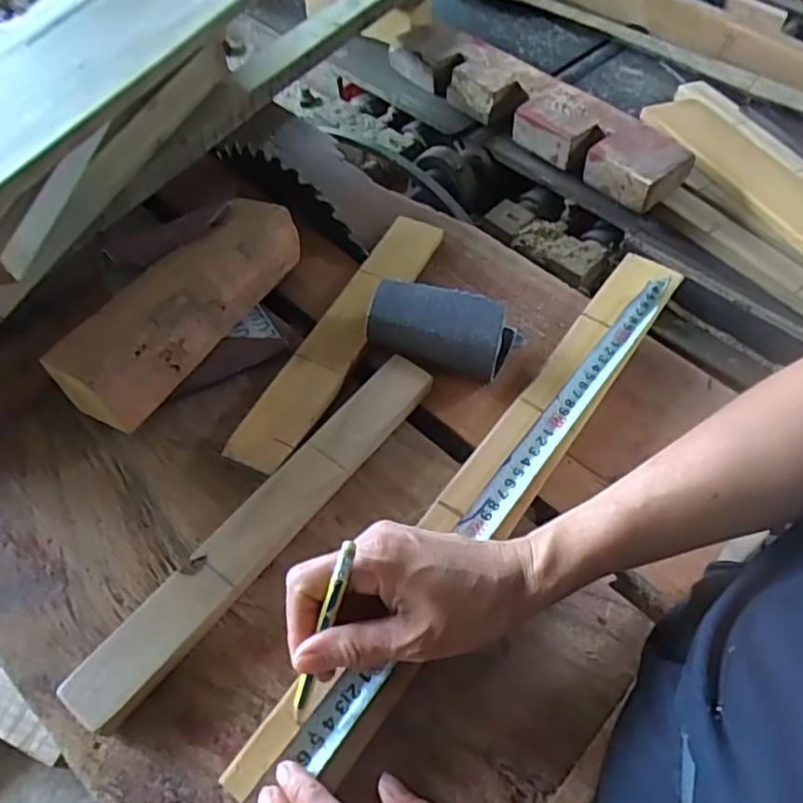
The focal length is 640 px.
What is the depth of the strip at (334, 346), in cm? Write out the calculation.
Endpoints: (430, 224), (246, 466)
Physical size ≈ 23.8 cm
Size in pixels = sqrt((430 - 246)^2 + (466 - 224)^2) = 304 px
Distance = focal length * physical size / size in pixels = 640 * 23.8 / 304 = 50.1 cm
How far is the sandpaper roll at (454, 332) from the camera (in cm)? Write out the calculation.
Endpoints: (375, 293), (521, 343)
Physical size ≈ 11.8 cm
Size in pixels = sqrt((521 - 375)^2 + (343 - 293)^2) = 154 px
Distance = focal length * physical size / size in pixels = 640 * 11.8 / 154 = 49.0 cm
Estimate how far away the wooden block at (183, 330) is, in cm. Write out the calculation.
Endpoints: (77, 408), (281, 206)
Physical size ≈ 21.3 cm
Size in pixels = sqrt((281 - 77)^2 + (408 - 206)^2) = 287 px
Distance = focal length * physical size / size in pixels = 640 * 21.3 / 287 = 47.5 cm
